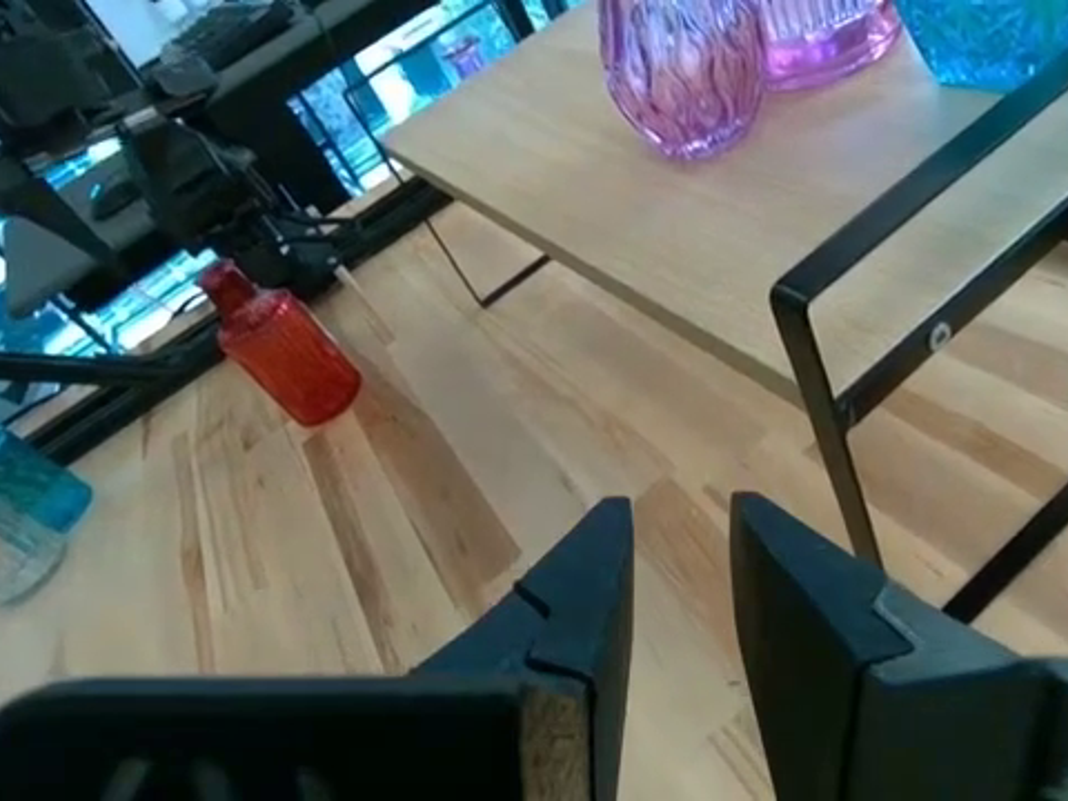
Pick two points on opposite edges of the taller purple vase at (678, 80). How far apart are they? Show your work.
True size ≈ 5.5 cm
Endpoints: (608, 80), (762, 80)
Size in the image = 762 - 608 = 154 px
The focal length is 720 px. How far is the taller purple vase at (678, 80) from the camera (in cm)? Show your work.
Depth = focal length × true size / size in the image = 720 × 5.5 / 154 = 25.7 cm
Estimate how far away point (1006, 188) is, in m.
0.197
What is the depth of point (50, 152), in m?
0.407
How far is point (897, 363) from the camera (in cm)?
17.5
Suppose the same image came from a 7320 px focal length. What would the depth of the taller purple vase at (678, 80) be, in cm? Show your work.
Depth = focal length × true size / size in the image = 7320 × 5.5 / 154 = 261.4 cm
